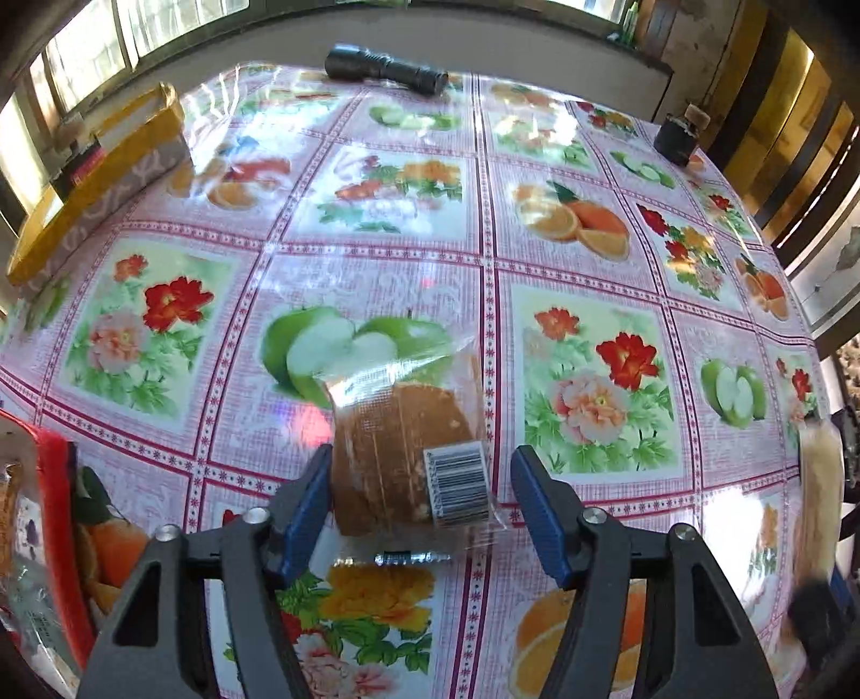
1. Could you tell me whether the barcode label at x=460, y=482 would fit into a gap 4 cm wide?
yes
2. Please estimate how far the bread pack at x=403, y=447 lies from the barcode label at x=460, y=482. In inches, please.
0.8 in
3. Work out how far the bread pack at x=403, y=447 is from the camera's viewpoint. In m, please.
0.101 m
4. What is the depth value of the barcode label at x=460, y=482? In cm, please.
9.9 cm
